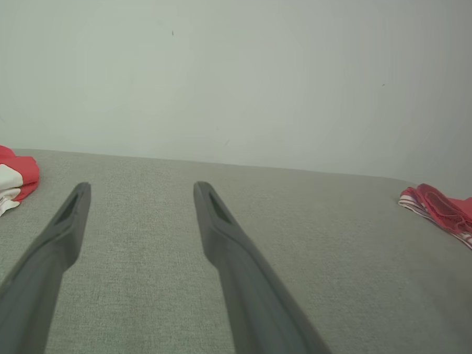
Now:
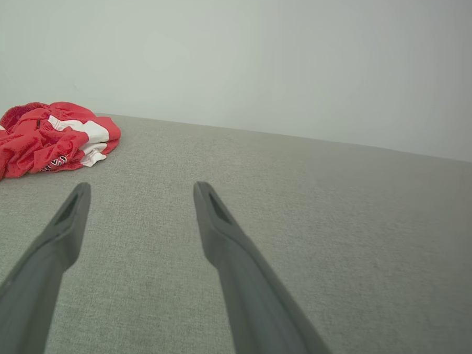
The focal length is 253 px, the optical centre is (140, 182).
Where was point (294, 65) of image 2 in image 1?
[215, 98]
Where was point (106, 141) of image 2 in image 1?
[20, 186]
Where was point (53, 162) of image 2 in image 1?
out of view
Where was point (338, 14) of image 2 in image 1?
[248, 53]
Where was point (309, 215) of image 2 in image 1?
hidden
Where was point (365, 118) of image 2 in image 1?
[282, 143]
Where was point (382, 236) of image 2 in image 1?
[289, 267]
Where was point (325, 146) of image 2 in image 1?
[244, 174]
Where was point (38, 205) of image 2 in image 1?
out of view
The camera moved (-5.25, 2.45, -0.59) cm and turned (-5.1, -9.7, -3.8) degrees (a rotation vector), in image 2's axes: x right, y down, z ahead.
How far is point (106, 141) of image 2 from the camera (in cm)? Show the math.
In image 1: (20, 186)
Lens distortion: small
Without the rotation = (20, 186) rotated by (5.1, 9.7, 3.8) degrees = (69, 158)
Shift in x = 69 − 106 = -37 px
Pixels from centre = 69 − 140 = -71 px
Depth = (focal length × move right − pixels from centre × move ahead) ÷ shift = (253 × (-5.25) − (-71) × (-0.59)) ÷ (-37) = (-1328.25 − 41.89) ÷ (-37) = -1370.14 ÷ (-37) = 37.0 cm
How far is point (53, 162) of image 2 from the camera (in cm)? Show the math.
In image 1: out of view, so can't triangulate
Estimated depth ≈ 30.8 cm
